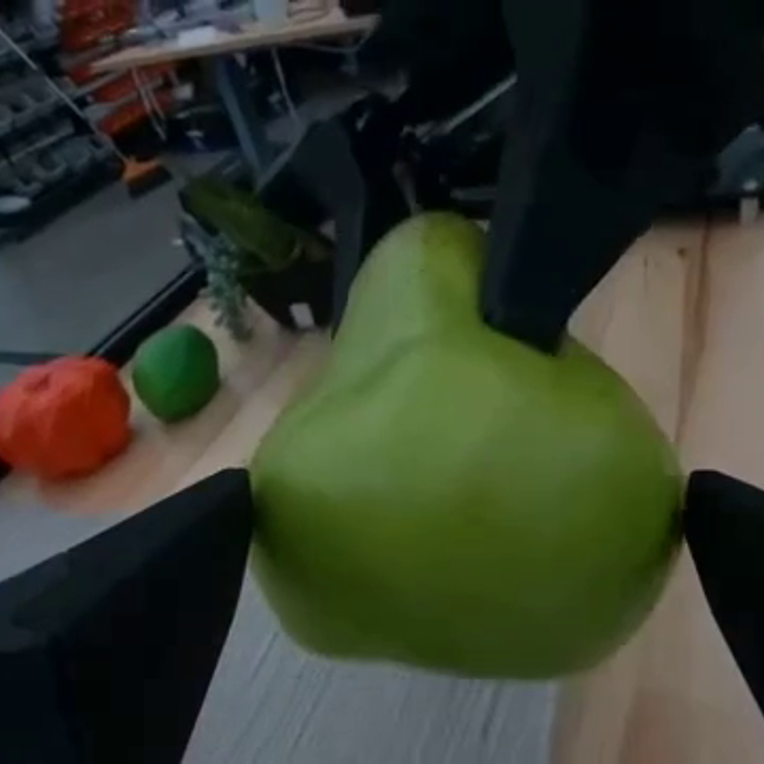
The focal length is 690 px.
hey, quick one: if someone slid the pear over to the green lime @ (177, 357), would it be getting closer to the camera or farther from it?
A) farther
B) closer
A) farther
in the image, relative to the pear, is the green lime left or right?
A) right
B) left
B) left
